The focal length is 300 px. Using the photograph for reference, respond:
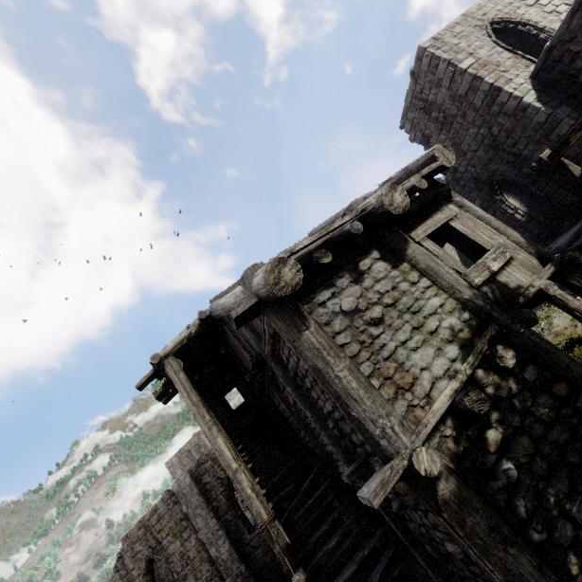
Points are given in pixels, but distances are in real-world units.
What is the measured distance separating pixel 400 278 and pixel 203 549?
20393mm

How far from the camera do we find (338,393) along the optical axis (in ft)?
13.4

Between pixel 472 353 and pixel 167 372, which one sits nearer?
pixel 472 353

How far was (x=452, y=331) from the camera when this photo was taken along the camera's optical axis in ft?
15.4

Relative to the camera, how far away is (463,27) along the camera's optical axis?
13.2 meters

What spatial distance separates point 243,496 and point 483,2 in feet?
71.4

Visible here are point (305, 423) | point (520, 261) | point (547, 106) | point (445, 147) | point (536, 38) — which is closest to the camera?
point (520, 261)

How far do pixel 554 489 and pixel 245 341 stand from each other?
6882 millimetres

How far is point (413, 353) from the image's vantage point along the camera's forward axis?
4.47m

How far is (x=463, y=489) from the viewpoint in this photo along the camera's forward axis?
341 centimetres

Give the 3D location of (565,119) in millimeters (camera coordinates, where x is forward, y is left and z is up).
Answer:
(10798, -10003, 6234)

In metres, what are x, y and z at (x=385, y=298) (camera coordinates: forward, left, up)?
(5.02, -1.57, -0.11)

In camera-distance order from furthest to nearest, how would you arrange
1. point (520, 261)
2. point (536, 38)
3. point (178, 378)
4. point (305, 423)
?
point (536, 38) → point (178, 378) → point (305, 423) → point (520, 261)

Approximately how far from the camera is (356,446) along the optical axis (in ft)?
17.1

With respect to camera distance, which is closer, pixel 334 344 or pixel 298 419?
pixel 334 344

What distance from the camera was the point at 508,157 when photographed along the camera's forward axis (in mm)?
13361

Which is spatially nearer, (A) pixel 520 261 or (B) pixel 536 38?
(A) pixel 520 261

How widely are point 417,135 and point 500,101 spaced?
15.3 feet

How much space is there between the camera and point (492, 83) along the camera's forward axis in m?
11.9

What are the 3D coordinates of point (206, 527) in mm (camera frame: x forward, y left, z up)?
(17337, 4738, -13274)

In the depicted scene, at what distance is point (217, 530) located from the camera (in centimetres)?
1716

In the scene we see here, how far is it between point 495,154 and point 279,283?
14.9 meters

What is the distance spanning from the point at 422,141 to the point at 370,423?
672 inches
